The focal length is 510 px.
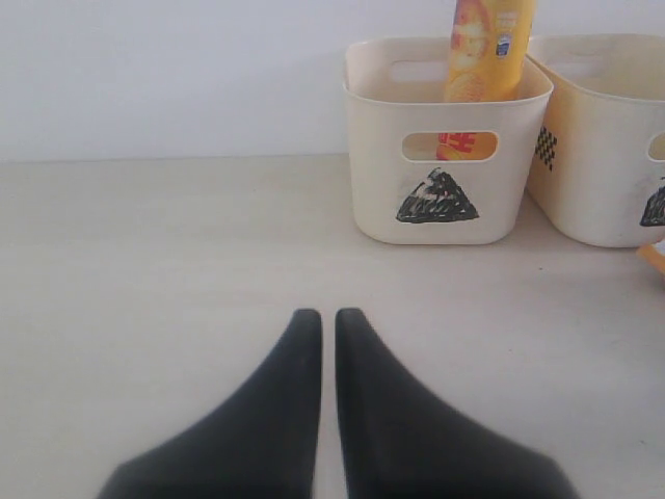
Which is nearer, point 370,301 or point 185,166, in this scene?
point 370,301

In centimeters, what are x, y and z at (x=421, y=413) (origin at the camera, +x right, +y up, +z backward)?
(1.3, -2.6, -7.2)

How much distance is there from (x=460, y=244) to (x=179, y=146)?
405 millimetres

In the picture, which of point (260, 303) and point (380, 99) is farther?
point (380, 99)

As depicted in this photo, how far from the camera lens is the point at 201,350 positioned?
14.89 inches

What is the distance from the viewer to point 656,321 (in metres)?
0.395

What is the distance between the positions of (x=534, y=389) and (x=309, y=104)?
1.461 feet

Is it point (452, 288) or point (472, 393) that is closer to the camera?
point (472, 393)

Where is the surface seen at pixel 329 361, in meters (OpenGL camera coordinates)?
(0.000, -0.029, -0.111)

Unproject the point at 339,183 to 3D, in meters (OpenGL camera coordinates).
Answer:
(0.011, 0.052, -0.619)

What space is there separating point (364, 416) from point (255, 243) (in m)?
0.441

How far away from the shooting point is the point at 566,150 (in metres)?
0.464

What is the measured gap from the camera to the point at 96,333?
0.399 metres

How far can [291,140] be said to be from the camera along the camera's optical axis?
27.06 inches

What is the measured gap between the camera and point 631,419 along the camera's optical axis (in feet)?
1.046

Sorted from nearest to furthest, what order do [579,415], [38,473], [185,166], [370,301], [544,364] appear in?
[38,473], [579,415], [544,364], [370,301], [185,166]

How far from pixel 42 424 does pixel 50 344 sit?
0.255 ft

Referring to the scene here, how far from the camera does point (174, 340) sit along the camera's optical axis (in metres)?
0.389

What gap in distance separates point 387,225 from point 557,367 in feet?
0.613

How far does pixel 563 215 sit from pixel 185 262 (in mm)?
362

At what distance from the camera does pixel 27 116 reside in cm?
67.0

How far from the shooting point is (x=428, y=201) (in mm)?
454

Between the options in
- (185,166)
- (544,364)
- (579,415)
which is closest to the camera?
(579,415)
